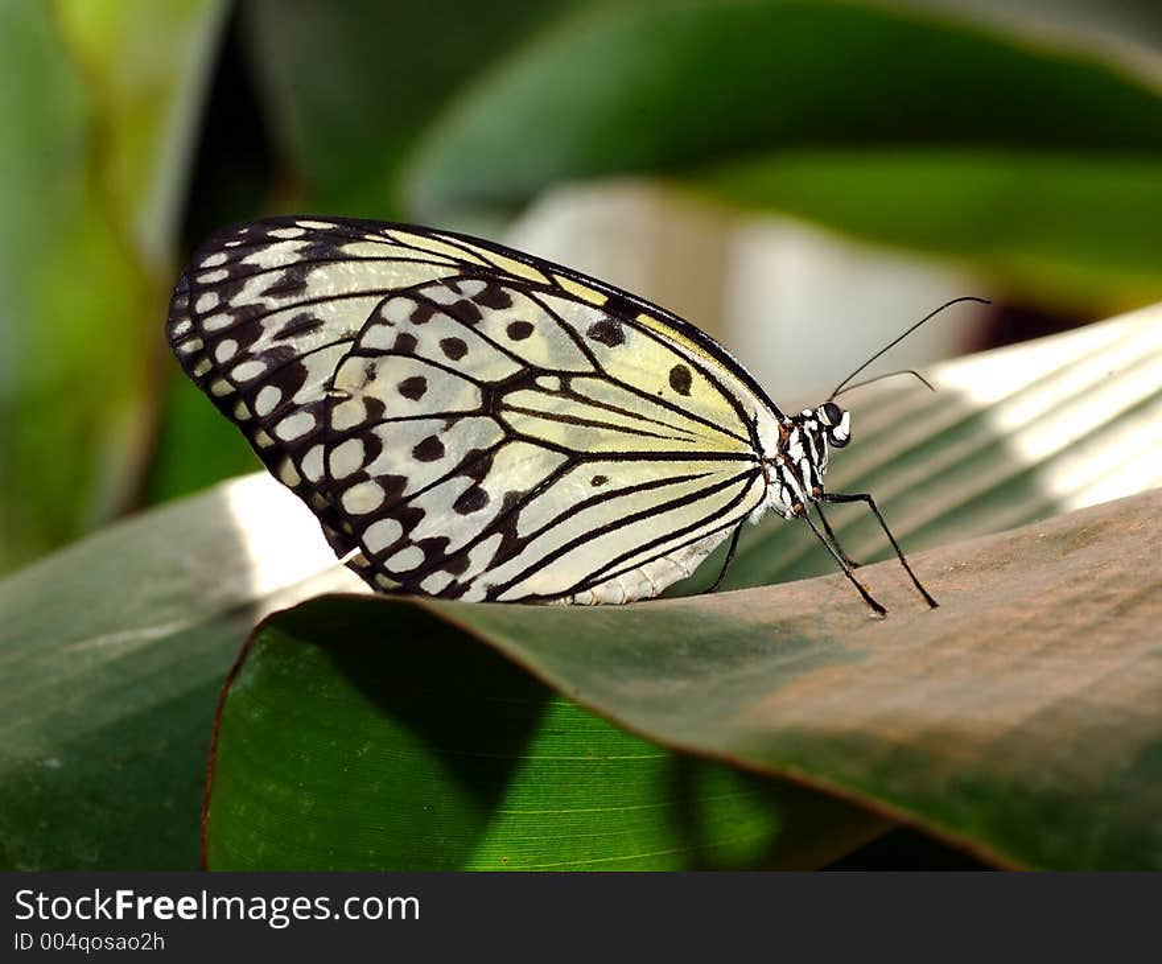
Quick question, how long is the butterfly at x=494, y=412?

Around 78 millimetres.

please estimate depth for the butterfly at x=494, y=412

Around 185 millimetres.

